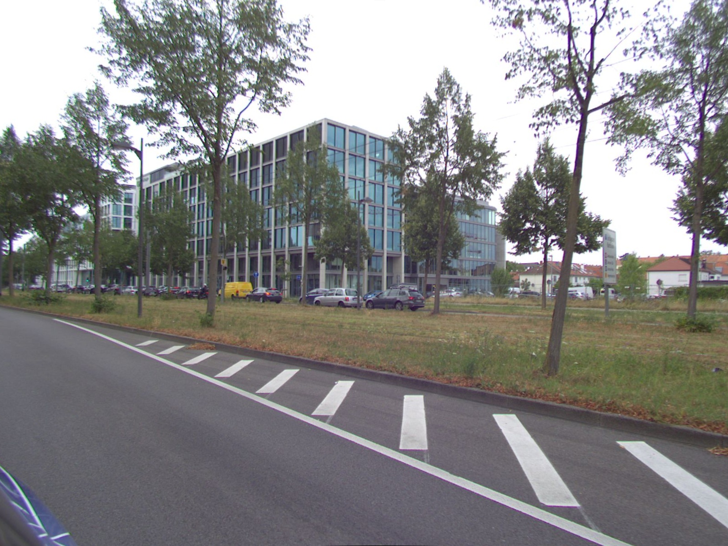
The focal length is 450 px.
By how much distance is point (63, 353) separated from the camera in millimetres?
9921

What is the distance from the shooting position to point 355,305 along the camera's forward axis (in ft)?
92.9

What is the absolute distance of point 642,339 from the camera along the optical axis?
11.3 meters

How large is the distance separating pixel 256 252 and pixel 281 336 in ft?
217

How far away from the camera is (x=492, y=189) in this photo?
21193 mm

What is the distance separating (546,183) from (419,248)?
1057cm

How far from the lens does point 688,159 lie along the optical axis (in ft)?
46.7

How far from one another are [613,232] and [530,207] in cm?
516

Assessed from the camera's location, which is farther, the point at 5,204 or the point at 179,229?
the point at 179,229

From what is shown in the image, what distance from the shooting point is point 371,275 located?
7124cm

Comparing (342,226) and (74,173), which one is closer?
(74,173)

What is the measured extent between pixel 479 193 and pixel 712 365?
1617 centimetres

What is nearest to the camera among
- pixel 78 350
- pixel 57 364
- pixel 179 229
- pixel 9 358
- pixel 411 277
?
pixel 57 364

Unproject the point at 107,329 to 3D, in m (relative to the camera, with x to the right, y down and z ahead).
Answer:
(-8.07, 1.73, 14.69)

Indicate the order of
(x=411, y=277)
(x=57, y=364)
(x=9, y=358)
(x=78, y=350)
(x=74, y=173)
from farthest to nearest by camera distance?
(x=411, y=277) → (x=74, y=173) → (x=78, y=350) → (x=9, y=358) → (x=57, y=364)

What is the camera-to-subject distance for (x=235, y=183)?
34.1 metres

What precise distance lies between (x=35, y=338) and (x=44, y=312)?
10.6 m

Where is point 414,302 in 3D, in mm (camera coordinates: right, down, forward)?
(3286, 1847, 28965)

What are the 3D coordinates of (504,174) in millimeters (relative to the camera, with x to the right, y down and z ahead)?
(6743, -4573, 21413)

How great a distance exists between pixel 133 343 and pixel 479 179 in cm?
1694

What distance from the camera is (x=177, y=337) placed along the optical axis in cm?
1133

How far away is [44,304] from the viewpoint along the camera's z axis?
23.0 metres
